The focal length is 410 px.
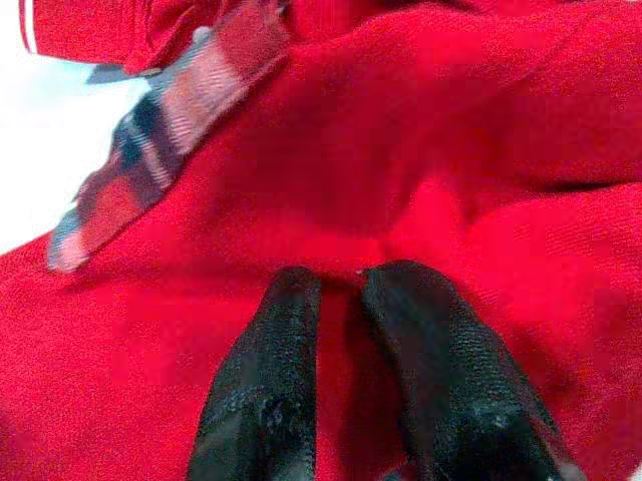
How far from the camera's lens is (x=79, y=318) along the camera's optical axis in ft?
0.352

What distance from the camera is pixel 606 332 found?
78 mm

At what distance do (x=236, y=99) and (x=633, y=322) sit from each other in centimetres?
9.4

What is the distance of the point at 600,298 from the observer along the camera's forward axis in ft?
0.263

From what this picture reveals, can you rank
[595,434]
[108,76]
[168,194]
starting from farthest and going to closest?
[108,76] → [168,194] → [595,434]

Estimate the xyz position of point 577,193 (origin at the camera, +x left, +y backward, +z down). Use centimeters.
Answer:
(-5.7, -8.9, -0.9)

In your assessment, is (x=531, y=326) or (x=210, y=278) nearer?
(x=531, y=326)

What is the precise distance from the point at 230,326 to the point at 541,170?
0.083m

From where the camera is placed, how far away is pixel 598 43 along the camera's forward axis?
0.077 meters

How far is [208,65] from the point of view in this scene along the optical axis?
93mm

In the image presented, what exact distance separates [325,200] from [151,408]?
0.217ft

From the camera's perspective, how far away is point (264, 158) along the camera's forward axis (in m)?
0.097

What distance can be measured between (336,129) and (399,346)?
2.00 inches

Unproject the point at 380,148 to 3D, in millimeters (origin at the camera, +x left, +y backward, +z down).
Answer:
(-14, -96, -20)

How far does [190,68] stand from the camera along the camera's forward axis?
0.312 feet

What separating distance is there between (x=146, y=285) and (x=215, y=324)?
0.074ft

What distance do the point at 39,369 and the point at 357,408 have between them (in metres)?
0.083

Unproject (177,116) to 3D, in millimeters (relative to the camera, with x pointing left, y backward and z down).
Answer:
(35, -97, -28)

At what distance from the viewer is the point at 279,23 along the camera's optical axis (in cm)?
8.9

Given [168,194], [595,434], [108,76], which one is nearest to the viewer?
[595,434]

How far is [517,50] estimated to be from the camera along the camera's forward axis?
78 mm

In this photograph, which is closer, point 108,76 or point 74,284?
point 74,284

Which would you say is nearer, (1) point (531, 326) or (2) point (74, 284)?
(1) point (531, 326)
